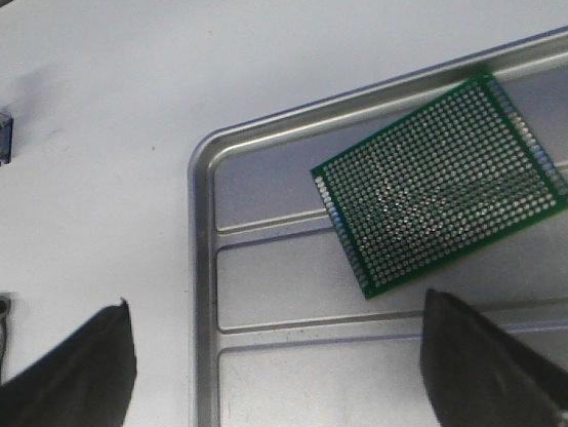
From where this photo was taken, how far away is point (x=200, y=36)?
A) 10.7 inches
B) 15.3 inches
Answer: A) 10.7 inches
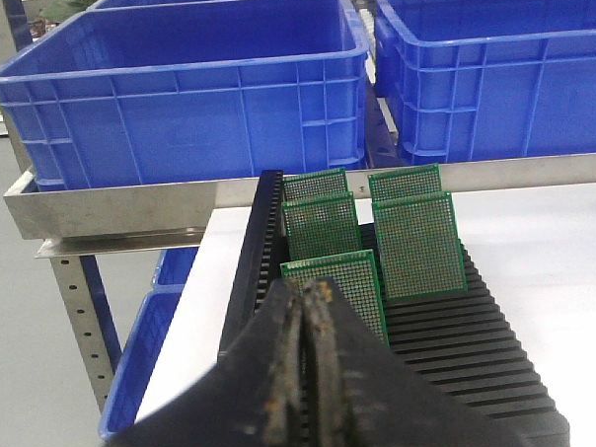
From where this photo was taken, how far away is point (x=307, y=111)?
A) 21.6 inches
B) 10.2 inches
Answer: A) 21.6 inches
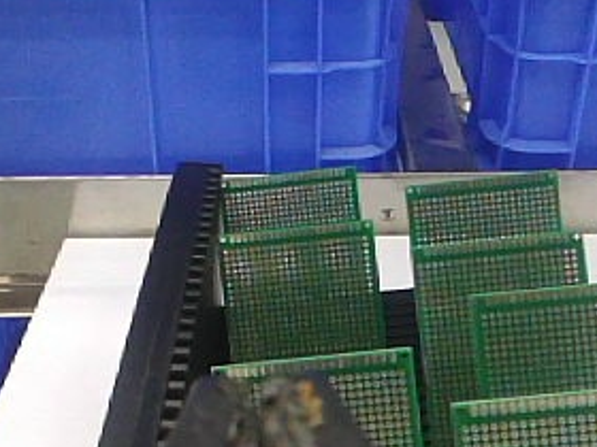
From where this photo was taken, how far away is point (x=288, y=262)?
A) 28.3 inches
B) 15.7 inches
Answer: B) 15.7 inches
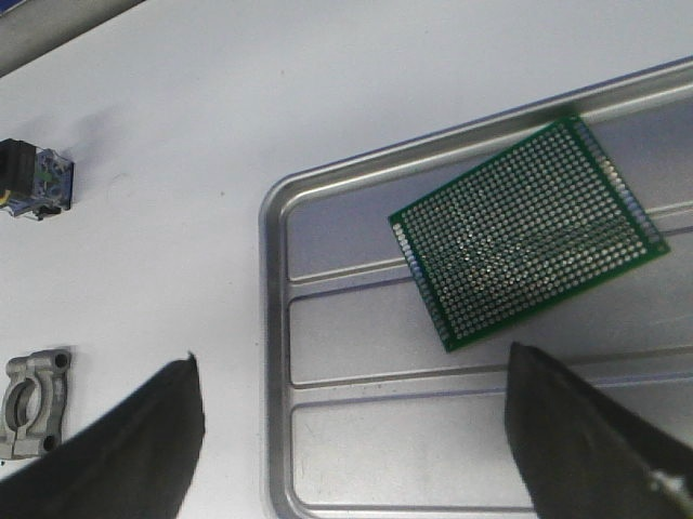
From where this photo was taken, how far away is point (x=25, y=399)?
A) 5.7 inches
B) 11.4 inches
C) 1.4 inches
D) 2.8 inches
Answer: B) 11.4 inches
